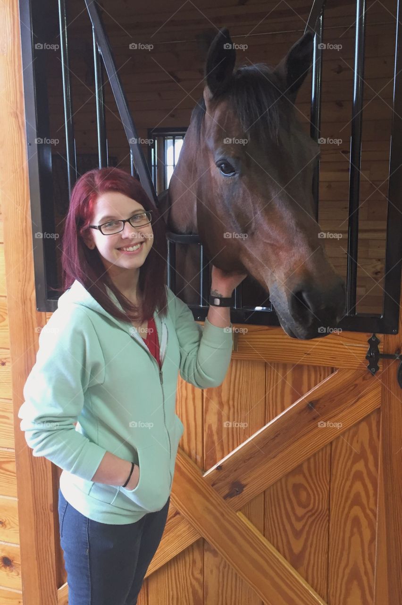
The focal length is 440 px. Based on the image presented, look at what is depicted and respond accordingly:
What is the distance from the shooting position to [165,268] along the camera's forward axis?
0.94 metres

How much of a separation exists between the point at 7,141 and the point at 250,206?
83cm

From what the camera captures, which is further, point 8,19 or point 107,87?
point 107,87

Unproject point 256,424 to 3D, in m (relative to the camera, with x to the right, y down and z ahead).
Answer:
(0.15, 0.33, 1.20)

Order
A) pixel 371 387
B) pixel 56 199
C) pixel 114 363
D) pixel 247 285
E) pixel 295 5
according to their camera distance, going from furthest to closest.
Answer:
pixel 56 199, pixel 295 5, pixel 247 285, pixel 371 387, pixel 114 363

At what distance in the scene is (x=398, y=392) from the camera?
41.8 inches

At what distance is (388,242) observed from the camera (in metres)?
1.00

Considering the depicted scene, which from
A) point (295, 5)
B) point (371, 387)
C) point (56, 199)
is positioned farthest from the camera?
point (56, 199)

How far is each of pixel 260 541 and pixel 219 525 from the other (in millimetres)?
118

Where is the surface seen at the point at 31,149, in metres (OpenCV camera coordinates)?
(-0.48, -0.43, 1.23)

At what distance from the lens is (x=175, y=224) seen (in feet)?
3.73

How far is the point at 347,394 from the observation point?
1100 millimetres

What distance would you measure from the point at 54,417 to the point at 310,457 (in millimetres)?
697

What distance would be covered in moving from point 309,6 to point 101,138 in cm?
177

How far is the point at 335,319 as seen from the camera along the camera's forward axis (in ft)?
2.52

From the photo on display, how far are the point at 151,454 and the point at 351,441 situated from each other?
55 cm

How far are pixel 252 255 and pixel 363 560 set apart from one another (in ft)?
2.89

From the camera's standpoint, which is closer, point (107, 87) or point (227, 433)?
point (227, 433)

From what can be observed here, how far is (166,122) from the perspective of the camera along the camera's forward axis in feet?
9.34

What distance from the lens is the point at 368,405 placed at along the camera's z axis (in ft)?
3.58

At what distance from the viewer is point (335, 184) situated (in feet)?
8.46

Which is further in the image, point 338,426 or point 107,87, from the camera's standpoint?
point 107,87

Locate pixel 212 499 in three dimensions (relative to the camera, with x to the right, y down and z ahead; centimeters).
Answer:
(3, 55, 123)
